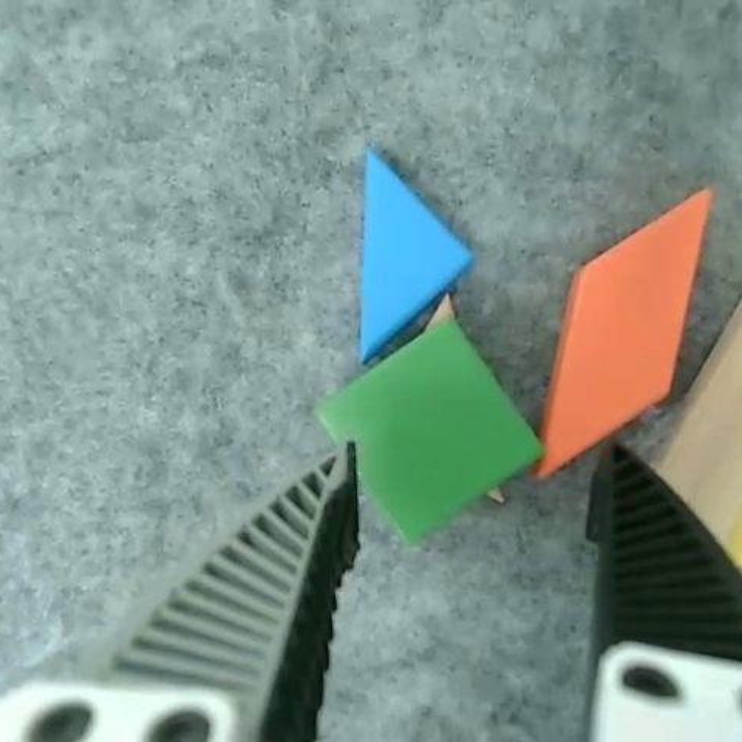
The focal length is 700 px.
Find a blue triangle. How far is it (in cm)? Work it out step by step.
Pixel: (404, 252)
Edges: (362, 255), (471, 259)
Size in pixels = sqrt((471 - 362)^2 + (259 - 255)^2) = 109 px
Physical size ≈ 2.2 cm
Depth = focal length * physical size / size in pixels = 700 * 2.2 / 109 = 14.1 cm
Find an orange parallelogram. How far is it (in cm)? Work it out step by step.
Pixel: (628, 328)
Edges: (564, 320), (681, 346)
Size in pixels = sqrt((681 - 564)^2 + (346 - 320)^2) = 120 px
Physical size ≈ 2.4 cm
Depth = focal length * physical size / size in pixels = 700 * 2.4 / 120 = 14.0 cm
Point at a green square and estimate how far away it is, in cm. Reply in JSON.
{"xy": [428, 428], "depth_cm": 13.3}
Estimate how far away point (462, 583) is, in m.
0.149
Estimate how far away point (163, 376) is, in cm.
14.6
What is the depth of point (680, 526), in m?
0.098
